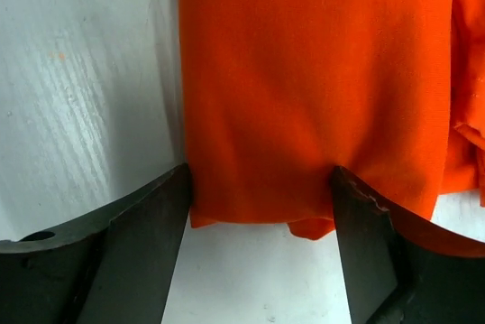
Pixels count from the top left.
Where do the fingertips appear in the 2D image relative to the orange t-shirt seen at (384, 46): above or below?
below
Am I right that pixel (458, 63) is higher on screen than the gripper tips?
yes
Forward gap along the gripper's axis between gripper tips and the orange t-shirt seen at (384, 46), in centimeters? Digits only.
2.6
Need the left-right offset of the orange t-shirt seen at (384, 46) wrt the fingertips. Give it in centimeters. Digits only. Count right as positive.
+4.6
